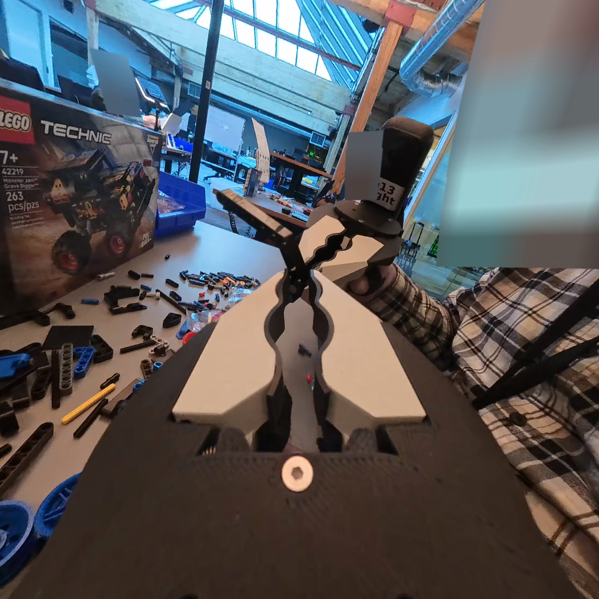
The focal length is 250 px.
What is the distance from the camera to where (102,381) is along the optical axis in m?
0.216

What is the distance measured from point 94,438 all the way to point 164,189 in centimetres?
63.5

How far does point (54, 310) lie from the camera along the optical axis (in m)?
0.266

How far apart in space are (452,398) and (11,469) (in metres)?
0.230

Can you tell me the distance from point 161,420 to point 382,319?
0.329m

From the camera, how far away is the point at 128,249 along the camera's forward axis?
392 millimetres

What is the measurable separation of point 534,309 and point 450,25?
3.680 m

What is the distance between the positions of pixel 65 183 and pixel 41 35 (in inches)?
313.02

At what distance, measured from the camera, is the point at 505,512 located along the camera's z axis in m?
0.047

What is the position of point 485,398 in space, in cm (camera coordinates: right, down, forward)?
(18.2, 9.7, 24.6)

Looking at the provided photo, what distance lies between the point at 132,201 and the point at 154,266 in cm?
10.1

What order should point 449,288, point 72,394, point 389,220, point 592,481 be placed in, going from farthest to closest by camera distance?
point 449,288, point 389,220, point 72,394, point 592,481

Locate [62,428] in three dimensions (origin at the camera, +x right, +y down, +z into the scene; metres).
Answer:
(-0.167, 0.091, 0.177)

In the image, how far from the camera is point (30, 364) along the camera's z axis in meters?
0.200

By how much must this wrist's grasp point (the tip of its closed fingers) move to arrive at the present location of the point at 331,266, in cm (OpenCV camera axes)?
(2.4, -0.9, 3.4)

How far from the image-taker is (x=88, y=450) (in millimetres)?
171

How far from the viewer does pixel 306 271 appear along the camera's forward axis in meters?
0.146

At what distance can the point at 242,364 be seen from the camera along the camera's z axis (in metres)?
0.078

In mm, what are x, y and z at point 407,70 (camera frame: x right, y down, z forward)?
(1478, -3133, 3436)

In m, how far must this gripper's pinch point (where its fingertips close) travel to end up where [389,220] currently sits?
0.159

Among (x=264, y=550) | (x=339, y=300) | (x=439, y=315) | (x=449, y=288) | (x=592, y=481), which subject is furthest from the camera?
(x=449, y=288)

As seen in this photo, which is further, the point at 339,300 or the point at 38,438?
the point at 38,438

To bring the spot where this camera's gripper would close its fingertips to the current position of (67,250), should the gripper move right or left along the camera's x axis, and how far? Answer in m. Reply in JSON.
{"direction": "left", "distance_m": 0.254}

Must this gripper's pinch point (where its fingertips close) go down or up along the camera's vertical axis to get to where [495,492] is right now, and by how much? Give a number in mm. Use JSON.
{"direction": "down", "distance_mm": 54}

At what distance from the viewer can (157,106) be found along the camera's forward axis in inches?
108.58

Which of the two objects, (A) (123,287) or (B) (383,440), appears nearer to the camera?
(B) (383,440)

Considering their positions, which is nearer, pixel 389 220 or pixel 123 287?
pixel 389 220
